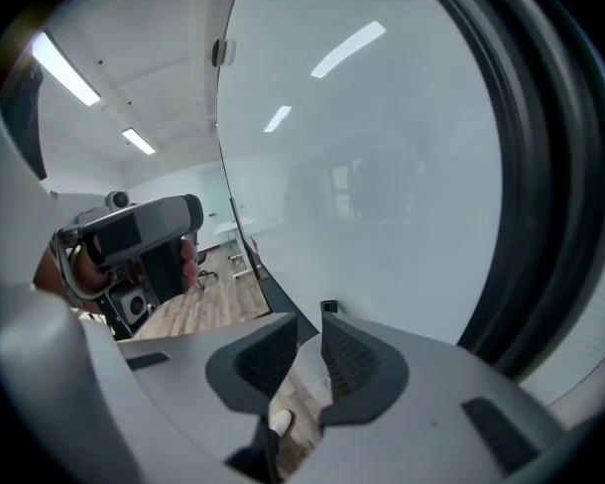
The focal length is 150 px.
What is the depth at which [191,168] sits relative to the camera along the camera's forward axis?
3.544 metres

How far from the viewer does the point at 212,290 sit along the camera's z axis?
7.678ft

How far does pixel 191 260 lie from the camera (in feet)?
0.375

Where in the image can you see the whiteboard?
(387, 185)

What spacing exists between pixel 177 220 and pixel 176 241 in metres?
0.030

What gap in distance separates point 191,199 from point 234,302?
2245 mm

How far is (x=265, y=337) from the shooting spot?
71 millimetres

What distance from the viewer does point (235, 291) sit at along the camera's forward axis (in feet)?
7.177

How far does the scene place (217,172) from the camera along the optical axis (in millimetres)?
3846

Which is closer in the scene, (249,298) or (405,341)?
(405,341)

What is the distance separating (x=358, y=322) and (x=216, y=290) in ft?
9.211

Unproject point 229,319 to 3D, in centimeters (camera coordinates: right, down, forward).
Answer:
(-92.2, 97.9, 166.6)

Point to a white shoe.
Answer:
(280,422)

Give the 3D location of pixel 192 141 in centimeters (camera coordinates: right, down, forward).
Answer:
(-322.0, -291.3, 331.0)

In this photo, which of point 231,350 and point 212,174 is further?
point 212,174

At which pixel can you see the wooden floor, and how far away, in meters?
(213,304), 1.981 meters

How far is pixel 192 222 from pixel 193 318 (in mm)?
2505

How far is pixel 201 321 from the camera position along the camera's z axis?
1.694 m

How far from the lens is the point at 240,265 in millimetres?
2923

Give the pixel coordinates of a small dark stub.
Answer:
[329, 308]
